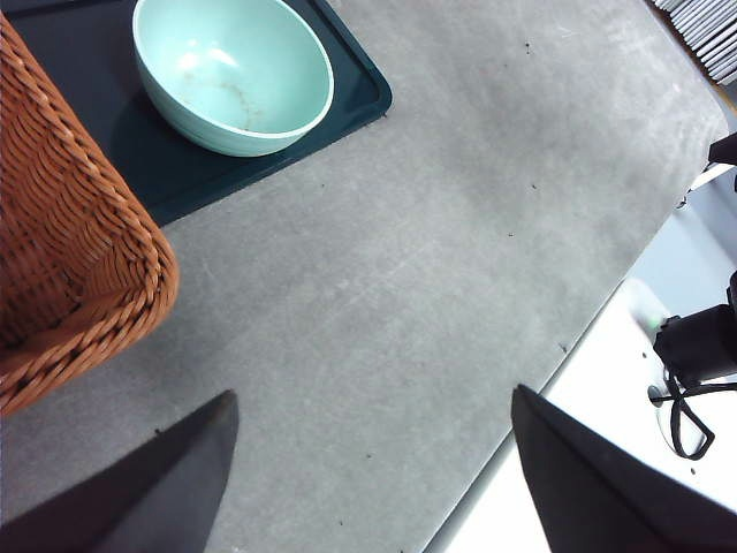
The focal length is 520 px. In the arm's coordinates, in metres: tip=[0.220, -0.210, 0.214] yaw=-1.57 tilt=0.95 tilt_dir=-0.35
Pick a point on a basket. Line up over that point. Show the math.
Basket: at (90, 273)
Going straight down, the gripper lands at: (221, 496)
Offset right in the image ≈ -0.084 m
Offset up in the image ≈ 0.094 m
Image right, in the arm's axes = (cos(yaw), sin(yaw)) = (cos(-1.57), sin(-1.57)) = (0.001, -1.000)
Image up, in the arm's axes = (-sin(yaw), cos(yaw)) = (1.000, 0.001)
Move = offset right * image right + offset up * image up = -0.084 * (0.001, -1.000) + 0.094 * (1.000, 0.001) = (0.094, 0.084) m
Target = tip + move = (0.220, -0.210) + (0.094, 0.084) = (0.314, -0.126) m
Distance to move = sqrt(0.094^2 + 0.084^2) = 0.126 m
Lined up to begin with (within 0.02 m)? 0.126 >= 0.02, so no
